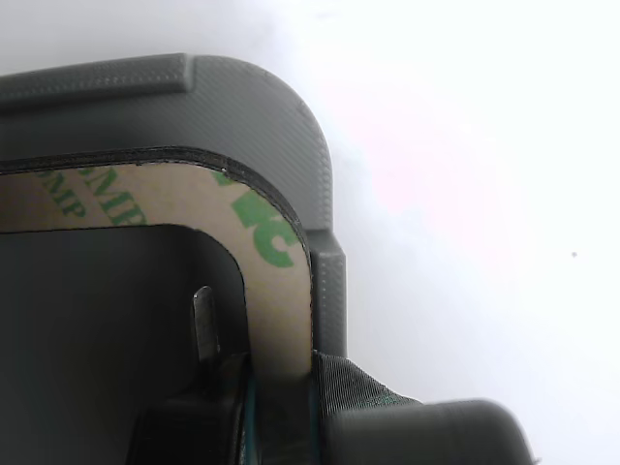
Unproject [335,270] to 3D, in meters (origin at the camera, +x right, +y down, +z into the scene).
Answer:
(0.003, 0.005, 0.148)

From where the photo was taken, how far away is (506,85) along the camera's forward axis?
0.213 meters

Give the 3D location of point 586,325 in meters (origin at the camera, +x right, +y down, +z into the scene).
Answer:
(0.104, 0.031, 0.240)

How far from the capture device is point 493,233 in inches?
8.90

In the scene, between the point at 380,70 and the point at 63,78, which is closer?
the point at 63,78

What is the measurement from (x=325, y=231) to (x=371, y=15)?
82 mm

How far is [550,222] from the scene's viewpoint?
8.95 inches

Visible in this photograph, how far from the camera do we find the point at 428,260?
0.226 metres

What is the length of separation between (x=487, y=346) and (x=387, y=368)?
0.038m

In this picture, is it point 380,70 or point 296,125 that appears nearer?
point 296,125

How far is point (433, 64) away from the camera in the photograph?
209 millimetres

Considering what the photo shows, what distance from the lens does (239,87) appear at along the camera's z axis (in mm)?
156

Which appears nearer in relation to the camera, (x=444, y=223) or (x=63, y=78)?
(x=63, y=78)

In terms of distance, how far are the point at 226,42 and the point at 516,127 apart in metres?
0.101

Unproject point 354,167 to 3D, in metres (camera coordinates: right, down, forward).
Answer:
(0.011, -0.026, 0.215)

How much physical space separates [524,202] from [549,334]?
53 millimetres

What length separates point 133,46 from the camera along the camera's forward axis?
0.195 meters

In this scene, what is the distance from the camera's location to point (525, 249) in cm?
22.9

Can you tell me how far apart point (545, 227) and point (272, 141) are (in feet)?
0.380

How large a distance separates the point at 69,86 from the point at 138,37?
2.71 inches

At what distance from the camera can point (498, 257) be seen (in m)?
0.228
